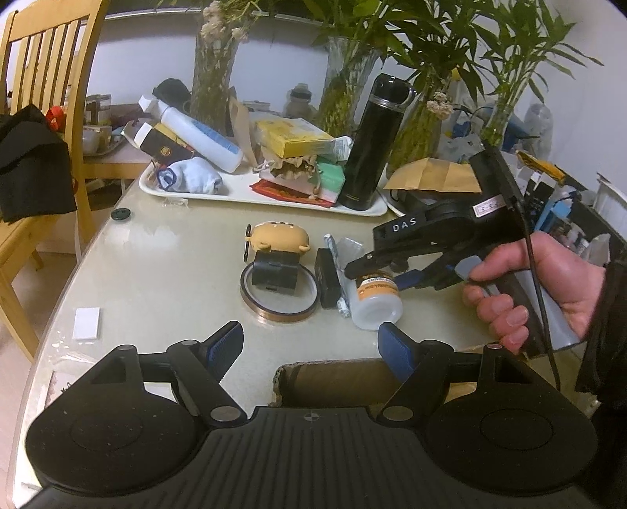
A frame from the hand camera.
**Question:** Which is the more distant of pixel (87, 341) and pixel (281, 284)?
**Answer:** pixel (281, 284)

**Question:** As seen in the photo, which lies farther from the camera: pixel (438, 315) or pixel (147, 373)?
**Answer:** pixel (438, 315)

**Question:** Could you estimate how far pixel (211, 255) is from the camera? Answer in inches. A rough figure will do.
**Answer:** 13in

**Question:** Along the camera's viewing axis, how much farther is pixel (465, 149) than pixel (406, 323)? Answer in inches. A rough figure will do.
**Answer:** 12in

